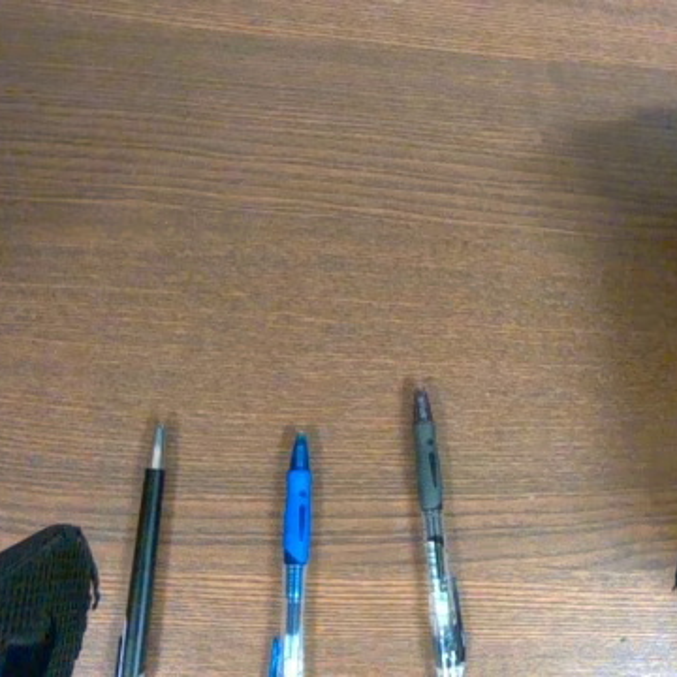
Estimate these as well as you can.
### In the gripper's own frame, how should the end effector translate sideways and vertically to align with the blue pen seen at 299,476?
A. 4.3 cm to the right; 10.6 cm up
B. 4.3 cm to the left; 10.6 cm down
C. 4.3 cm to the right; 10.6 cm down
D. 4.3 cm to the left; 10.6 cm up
B. 4.3 cm to the left; 10.6 cm down

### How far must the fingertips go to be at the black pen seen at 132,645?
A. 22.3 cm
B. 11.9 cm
A. 22.3 cm

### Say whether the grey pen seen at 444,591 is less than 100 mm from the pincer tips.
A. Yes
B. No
B. No

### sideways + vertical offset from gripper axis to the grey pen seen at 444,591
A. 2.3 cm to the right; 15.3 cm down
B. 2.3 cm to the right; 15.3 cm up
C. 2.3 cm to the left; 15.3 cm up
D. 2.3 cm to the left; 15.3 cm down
A. 2.3 cm to the right; 15.3 cm down

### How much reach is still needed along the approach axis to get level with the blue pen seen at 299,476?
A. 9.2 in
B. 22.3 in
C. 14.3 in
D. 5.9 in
D. 5.9 in

